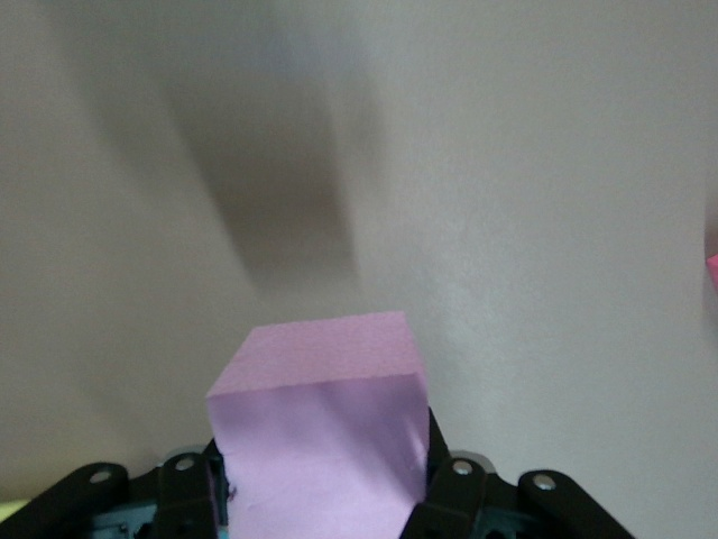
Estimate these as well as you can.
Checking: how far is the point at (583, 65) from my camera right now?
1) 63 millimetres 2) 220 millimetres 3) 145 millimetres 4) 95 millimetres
2)
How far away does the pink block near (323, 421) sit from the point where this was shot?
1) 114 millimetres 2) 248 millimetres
1)
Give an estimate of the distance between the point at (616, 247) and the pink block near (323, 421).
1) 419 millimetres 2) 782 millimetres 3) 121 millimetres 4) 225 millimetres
4)
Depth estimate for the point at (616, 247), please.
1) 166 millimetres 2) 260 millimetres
2)
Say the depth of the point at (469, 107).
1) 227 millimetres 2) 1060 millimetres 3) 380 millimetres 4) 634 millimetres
1)
